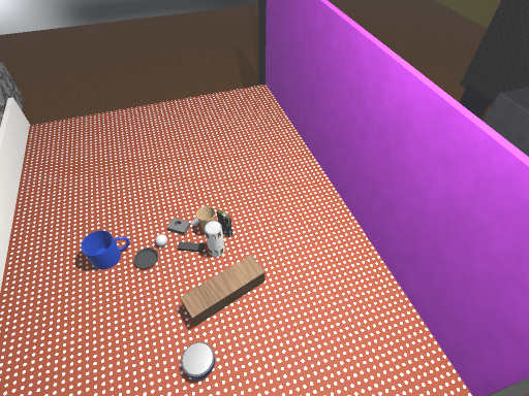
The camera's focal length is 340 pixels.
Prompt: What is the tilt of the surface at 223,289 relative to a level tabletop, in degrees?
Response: 1

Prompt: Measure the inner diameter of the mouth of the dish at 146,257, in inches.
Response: 2.7

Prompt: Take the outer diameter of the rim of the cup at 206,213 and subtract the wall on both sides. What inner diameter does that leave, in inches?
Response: 2.3

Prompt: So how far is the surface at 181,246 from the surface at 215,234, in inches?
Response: 7.0

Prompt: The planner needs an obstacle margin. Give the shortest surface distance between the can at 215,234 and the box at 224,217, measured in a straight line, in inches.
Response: 1.5

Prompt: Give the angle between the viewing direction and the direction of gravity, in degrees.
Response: 41

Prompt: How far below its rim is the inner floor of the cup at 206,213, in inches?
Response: 3.6

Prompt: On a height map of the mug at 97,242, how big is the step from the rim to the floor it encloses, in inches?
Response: 3.4

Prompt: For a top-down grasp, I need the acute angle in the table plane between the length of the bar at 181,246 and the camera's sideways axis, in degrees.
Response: 5

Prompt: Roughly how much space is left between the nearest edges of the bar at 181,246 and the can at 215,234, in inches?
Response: 0.8

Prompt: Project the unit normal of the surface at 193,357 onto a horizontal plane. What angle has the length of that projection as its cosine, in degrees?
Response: 90

